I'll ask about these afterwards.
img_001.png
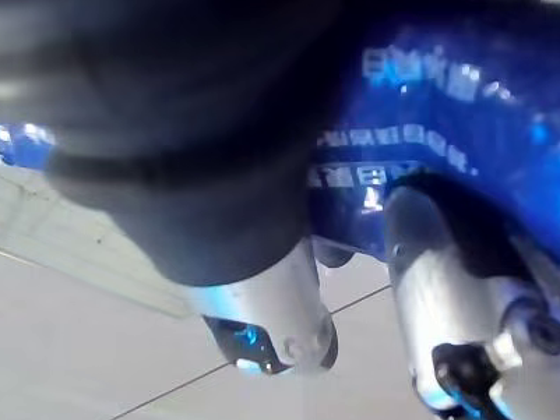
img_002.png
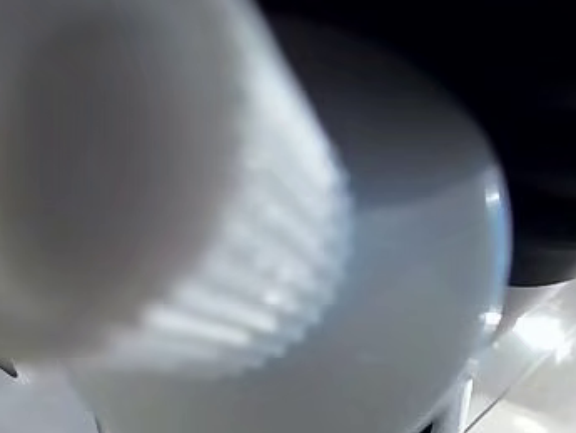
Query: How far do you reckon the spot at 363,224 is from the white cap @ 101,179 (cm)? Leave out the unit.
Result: 3.1
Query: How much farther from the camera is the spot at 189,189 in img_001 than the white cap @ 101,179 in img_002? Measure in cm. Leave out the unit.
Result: 2.1
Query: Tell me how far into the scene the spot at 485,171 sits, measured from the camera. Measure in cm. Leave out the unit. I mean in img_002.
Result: 6.2
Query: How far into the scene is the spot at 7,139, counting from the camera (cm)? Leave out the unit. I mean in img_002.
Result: 5.0
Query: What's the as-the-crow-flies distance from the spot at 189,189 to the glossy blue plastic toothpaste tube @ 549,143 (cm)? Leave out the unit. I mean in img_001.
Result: 5.7
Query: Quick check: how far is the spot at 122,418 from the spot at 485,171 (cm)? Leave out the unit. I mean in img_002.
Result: 6.7
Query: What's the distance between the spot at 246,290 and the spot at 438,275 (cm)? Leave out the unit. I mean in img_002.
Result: 2.4
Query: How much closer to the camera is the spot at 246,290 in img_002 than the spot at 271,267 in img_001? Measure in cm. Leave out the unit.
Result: 3.6
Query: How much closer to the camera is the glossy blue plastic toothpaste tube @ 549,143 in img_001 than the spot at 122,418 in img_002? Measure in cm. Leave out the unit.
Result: 2.2
